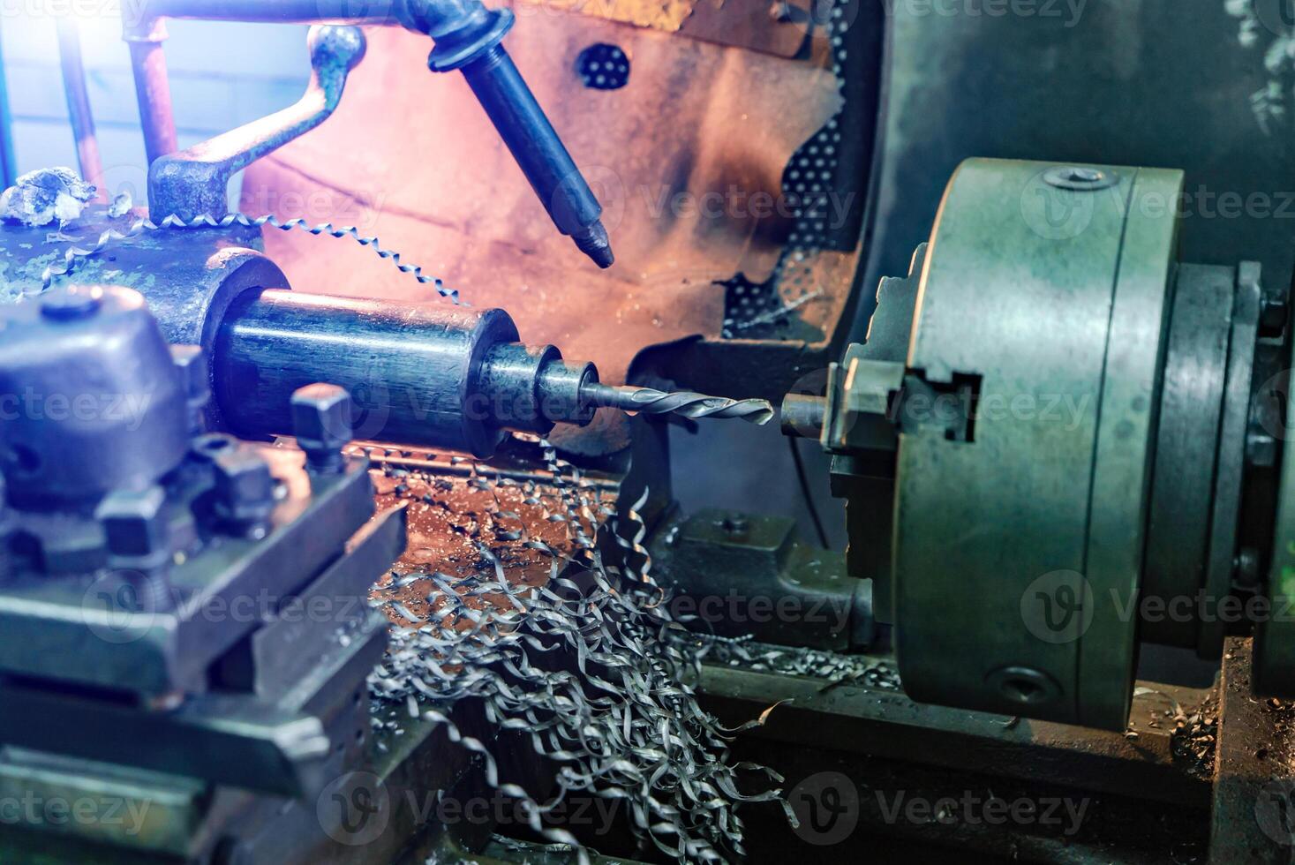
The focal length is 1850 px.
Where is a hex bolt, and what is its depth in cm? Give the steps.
Location: (140, 541)
Opposite edges: (126, 490), (157, 612)
Span in pixels = √((157 - 126)² + (612 - 490)²) = 126 px
Physical span ≈ 4.1 cm
Depth = focal length · physical span / span in pixels = 1850 · 4.1 / 126 = 60.2 cm
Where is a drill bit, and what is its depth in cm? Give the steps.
Location: (677, 402)
Opposite edges: (580, 393), (772, 413)
Span in pixels = √((772 - 580)² + (413 - 393)²) = 193 px
Physical span ≈ 8.5 cm
Depth = focal length · physical span / span in pixels = 1850 · 8.5 / 193 = 81.5 cm
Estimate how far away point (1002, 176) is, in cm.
68.3
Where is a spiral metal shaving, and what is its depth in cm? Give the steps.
Location: (243, 221)
Opposite edges: (68, 249), (456, 291)
Span in pixels = √((456 - 68)² + (291 - 249)²) = 390 px
Physical span ≈ 17.8 cm
Depth = focal length · physical span / span in pixels = 1850 · 17.8 / 390 = 84.4 cm
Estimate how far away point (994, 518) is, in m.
0.645
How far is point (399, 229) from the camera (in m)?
1.086
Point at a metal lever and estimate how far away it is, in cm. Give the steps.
Location: (255, 139)
Opposite edges: (152, 216), (364, 41)
Span in pixels = √((364 - 152)² + (216 - 41)²) = 275 px
Physical span ≈ 13.1 cm
Depth = focal length · physical span / span in pixels = 1850 · 13.1 / 275 = 88.1 cm
